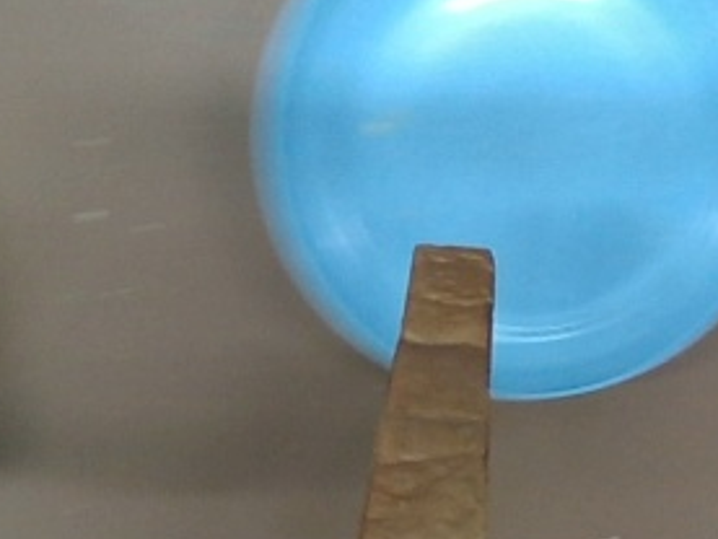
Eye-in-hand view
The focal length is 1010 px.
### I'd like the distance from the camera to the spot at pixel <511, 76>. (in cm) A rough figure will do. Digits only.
39

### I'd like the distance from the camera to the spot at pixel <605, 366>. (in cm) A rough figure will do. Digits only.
41

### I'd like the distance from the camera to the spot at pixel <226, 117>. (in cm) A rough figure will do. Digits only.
42

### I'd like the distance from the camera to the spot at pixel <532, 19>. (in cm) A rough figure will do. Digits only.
38

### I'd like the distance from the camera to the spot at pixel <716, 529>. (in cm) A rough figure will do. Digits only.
45

